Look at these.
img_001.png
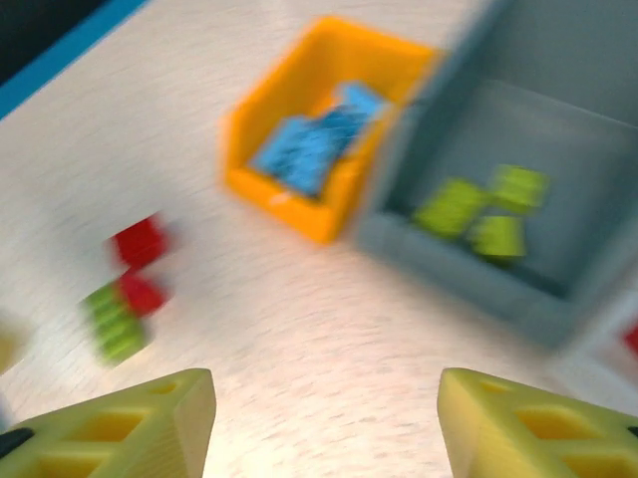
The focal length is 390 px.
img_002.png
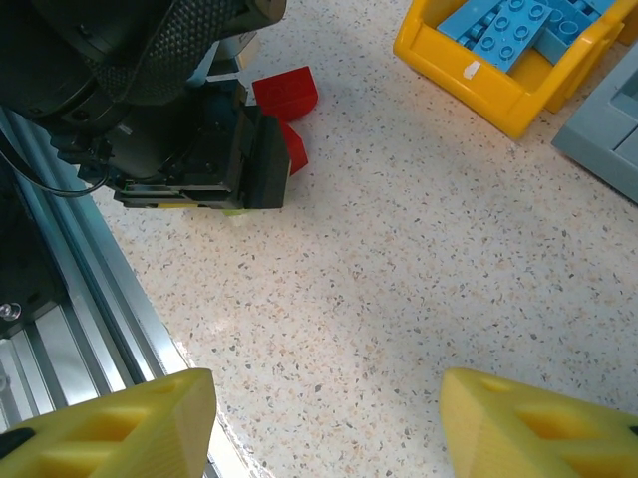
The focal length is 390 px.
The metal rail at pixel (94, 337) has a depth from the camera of 27.6 cm.
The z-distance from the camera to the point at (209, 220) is 29.8 cm.
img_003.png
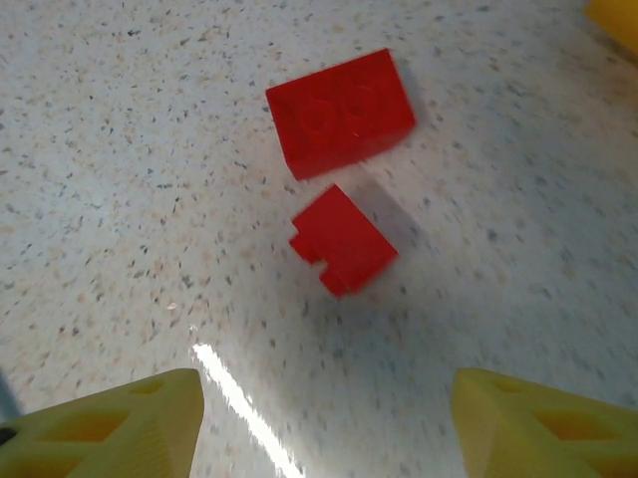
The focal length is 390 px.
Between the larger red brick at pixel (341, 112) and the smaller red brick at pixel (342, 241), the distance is 4.8 cm.
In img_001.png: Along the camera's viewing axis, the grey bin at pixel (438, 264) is 26.4 cm out.
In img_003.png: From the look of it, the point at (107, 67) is 18.0 cm from the camera.
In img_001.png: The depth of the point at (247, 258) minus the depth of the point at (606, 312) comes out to 13.1 cm.
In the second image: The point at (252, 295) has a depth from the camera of 27.2 cm.
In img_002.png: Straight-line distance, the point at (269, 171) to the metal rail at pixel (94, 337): 17.8 cm.
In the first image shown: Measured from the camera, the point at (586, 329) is 22.8 cm away.
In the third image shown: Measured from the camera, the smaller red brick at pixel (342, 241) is 12.5 cm away.
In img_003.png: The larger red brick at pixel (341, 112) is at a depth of 13.9 cm.
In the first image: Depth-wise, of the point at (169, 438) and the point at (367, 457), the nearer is the point at (169, 438).
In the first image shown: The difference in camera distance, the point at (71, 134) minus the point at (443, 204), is 13.9 cm.
